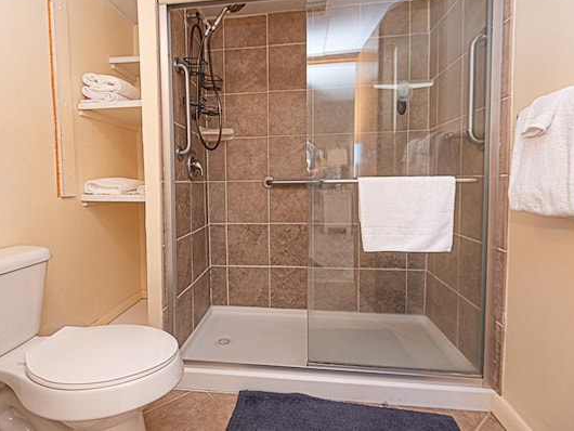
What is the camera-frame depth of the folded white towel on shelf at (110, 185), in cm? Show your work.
Edge pixels: (84, 185), (143, 185)
Actual size parallel to the image plane ≈ 29.9 cm
Size in the image = 143 - 84 = 59 px
Focal length ≈ 330 px
Distance from the camera = focal length × actual size / size in the image = 330 × 29.9 / 59 = 167.2 cm
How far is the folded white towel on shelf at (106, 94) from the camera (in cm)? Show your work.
Edge pixels: (81, 89), (131, 98)
Actual size parallel to the image plane ≈ 25.1 cm
Size in the image = √((131 - 81)² + (98 - 89)²) = 51 px
Distance from the camera = focal length × actual size / size in the image = 330 × 25.1 / 51 = 162.4 cm
